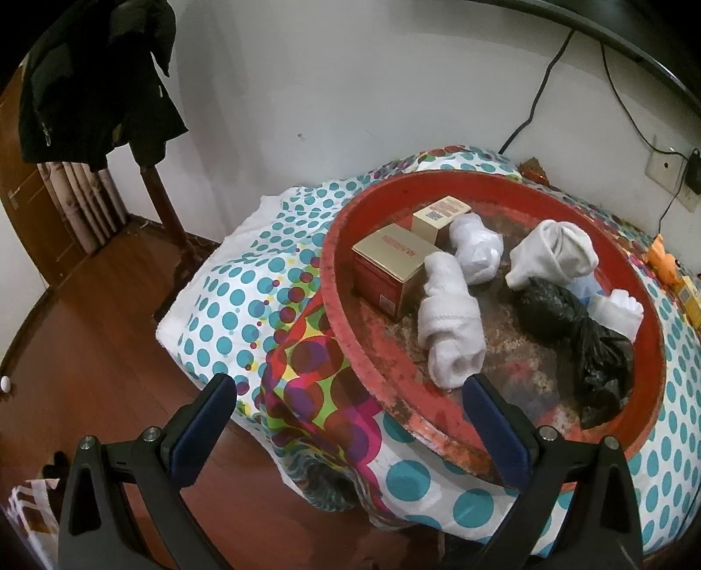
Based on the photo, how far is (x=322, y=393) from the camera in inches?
6.15

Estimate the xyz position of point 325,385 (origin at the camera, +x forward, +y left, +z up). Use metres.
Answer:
(0.160, 0.015, -0.054)

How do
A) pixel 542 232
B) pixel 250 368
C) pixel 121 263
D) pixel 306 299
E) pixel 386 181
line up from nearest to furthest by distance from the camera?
pixel 542 232
pixel 386 181
pixel 250 368
pixel 306 299
pixel 121 263

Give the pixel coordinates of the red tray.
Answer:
(438, 421)

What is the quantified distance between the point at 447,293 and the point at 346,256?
97mm

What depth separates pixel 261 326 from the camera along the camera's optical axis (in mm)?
346

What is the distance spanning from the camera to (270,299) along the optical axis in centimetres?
35.4

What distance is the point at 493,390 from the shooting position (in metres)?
0.087

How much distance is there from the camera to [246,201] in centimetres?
82.7

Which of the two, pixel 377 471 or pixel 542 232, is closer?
pixel 377 471

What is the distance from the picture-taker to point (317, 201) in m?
0.562

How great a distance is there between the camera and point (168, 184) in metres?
1.009

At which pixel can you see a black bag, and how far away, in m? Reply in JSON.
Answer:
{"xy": [578, 338], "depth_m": 0.136}

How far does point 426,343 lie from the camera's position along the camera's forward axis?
15.3cm

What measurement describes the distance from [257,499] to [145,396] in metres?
0.584

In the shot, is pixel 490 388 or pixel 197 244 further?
pixel 197 244

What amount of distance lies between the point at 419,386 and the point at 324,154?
0.580 meters

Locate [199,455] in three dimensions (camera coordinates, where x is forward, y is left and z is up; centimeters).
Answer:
(6.7, 4.9, -5.1)

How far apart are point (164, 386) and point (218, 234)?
2.218 ft
